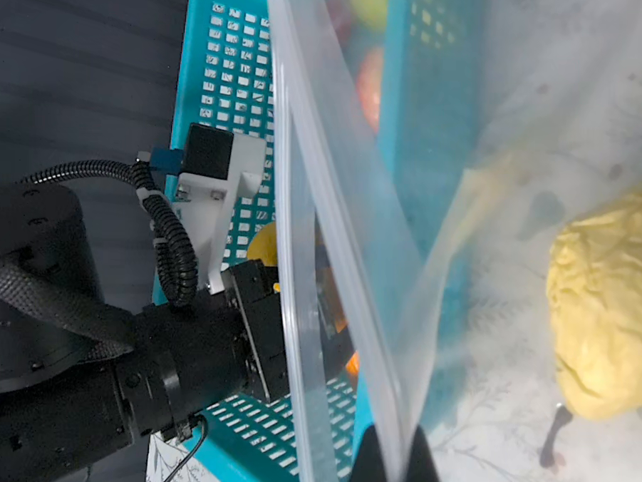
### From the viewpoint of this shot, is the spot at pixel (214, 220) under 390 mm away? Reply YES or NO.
YES

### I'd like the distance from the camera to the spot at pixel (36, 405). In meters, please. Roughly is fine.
about 0.23 m

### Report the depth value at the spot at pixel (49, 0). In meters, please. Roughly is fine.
about 0.66 m

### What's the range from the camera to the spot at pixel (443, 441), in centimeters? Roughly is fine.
about 29 cm

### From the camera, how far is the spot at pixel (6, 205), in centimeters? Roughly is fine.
about 22 cm

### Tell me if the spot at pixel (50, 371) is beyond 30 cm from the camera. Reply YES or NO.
NO

